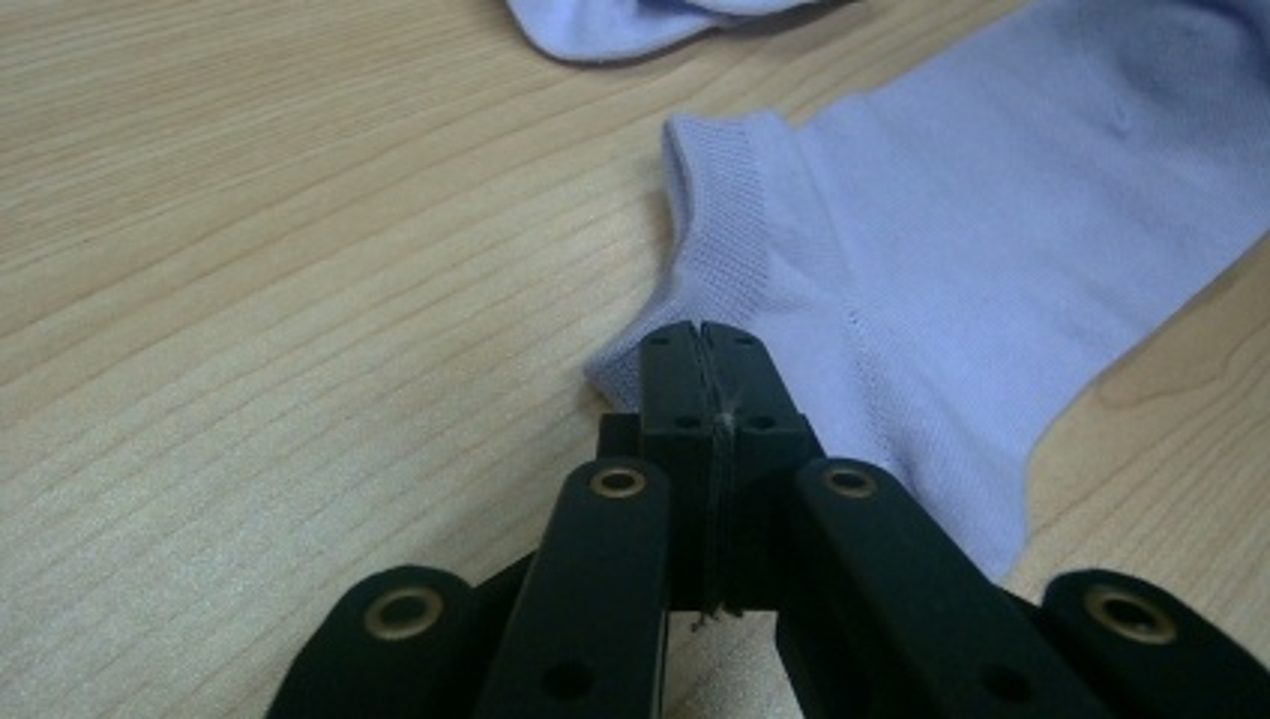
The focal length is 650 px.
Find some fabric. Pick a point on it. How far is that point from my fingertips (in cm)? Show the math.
Where the fingertips would meet: pixel (690, 403), depth: about 11.4 cm
Fabric: pixel (953, 238), depth: about 13.9 cm
Forward = object depth - fingertip depth = 13.9 - 11.4 = 2.5 cm
Right of the fingertips: about 5.9 cm
Down from the fingertips: about -3.4 cm
Distance = sqrt(forward^2 + right^2 + down^2) = sqrt(2.5^2 + 5.9^2 + (-3.4)^2) = 7.3 cm
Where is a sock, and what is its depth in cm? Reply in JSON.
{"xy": [588, 31], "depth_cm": 15.2}
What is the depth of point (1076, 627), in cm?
5.1
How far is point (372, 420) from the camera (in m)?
0.106
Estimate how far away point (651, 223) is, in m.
0.133
